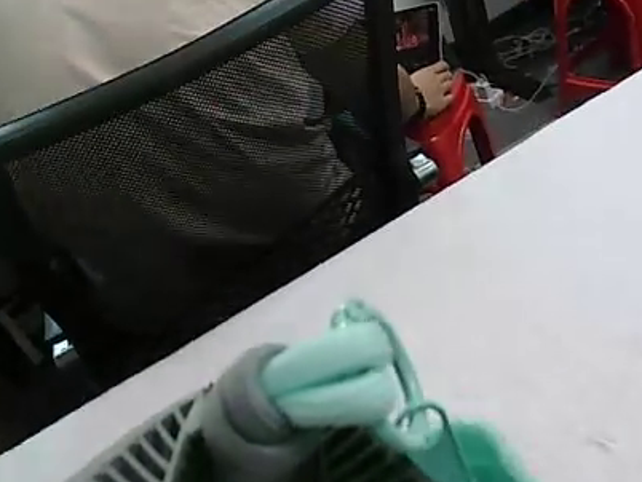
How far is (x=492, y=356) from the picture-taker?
17.28 inches

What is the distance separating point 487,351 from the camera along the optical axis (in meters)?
0.443

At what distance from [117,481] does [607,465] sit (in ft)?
1.068

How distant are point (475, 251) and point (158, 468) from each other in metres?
0.435

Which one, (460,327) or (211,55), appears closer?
(460,327)

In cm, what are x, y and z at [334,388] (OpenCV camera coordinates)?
(0.2, 2.0, 9.8)

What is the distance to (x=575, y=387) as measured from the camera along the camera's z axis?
1.337 ft

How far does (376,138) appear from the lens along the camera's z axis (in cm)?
82.6

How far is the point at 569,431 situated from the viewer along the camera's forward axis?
0.388m

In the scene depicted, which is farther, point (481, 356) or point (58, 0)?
point (58, 0)

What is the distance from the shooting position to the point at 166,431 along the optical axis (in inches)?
4.36

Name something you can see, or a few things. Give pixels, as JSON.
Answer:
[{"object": "black mesh chair", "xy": [192, 160]}]

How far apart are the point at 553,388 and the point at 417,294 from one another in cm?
12.1

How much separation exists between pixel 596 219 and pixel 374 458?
1.416ft

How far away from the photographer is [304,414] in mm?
99

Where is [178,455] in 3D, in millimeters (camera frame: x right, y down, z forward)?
(-21, 32, 106)

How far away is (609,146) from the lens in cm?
56.0

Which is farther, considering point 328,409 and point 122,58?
point 122,58
